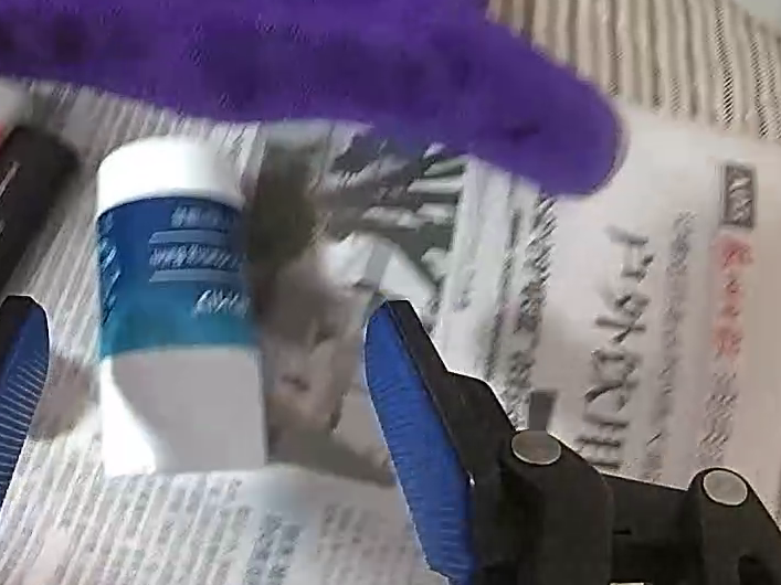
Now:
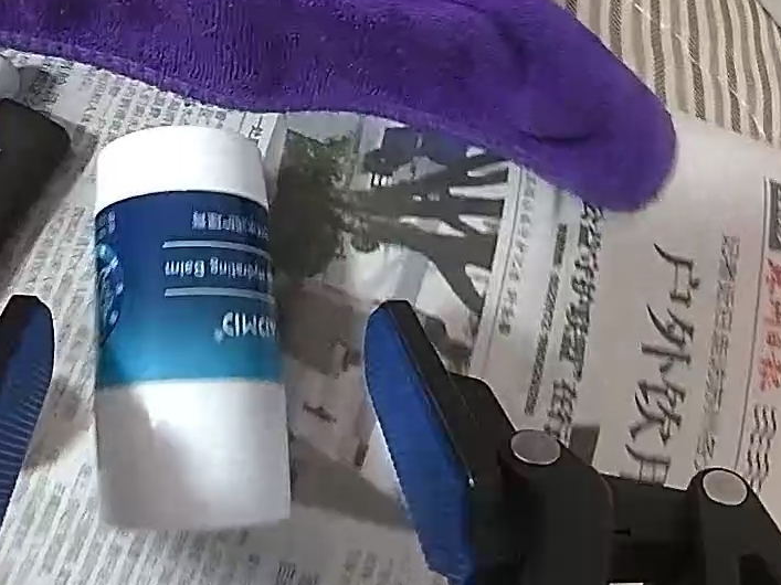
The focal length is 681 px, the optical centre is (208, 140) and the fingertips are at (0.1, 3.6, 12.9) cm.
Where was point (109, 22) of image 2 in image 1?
[107, 54]
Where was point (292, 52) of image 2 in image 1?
[265, 74]
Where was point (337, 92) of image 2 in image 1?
[307, 105]
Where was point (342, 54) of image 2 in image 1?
[309, 74]
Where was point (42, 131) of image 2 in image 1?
[54, 150]
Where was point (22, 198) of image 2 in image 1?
[39, 206]
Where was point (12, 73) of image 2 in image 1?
[27, 102]
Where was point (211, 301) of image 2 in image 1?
[188, 285]
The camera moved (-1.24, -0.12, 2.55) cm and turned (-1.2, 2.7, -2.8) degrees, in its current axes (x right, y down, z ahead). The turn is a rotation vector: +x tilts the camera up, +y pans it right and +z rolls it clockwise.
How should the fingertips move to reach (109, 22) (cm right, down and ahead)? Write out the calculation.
In image 1: (107, 54)
Lens distortion: small
Corrected for the turn = (107, 54) rotated by (1.2, -2.7, 2.8) degrees = (78, 33)
Shift in x = 78 - 109 = -31 px
Pixels from centre = 78 - 208 = -130 px
Depth = (focal length · move right - pixels from centre · move ahead) / shift = (681 · (-1.24) - (-130) · 2.55) / (-31) = (-844.44 - (-331.5)) / (-31) = -512.94 / (-31) = 16.5 cm
Right of the camera = (x - centre x) · depth / focal length = (109 - 208) · 16.5 / 681 = -2.4 cm
Down from the camera = (y - centre y) · depth / focal length = (22 - 140) · 16.5 / 681 = -2.9 cm
Offset = (right, down, depth) - fingertips = (-2.4, -2.9, 16.5) - (0.1, 3.6, 12.9) = (-2.5, -6.5, 3.6) cm
Between the fingers? no
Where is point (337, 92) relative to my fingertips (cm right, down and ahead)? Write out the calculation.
In image 1: (307, 105)
Lens distortion: small
Corrected for the turn = (307, 105) rotated by (1.2, -2.7, 2.8) degrees = (276, 95)
Shift in x = 276 - 337 = -61 px
Pixels from centre = 276 - 208 = 68 px
Depth = (focal length · move right - pixels from centre · move ahead) / shift = (681 · (-1.24) - 68 · 2.55) / (-61) = (-844.44 - 173.4) / (-61) = -1017.84 / (-61) = 16.7 cm
Right of the camera = (x - centre x) · depth / focal length = (337 - 208) · 16.7 / 681 = 3.2 cm
Down from the camera = (y - centre y) · depth / focal length = (92 - 140) · 16.7 / 681 = -1.2 cm
Offset = (right, down, depth) - fingertips = (3.2, -1.2, 16.7) - (0.1, 3.6, 12.9) = (3.1, -4.8, 3.8) cm
Between the fingers? no
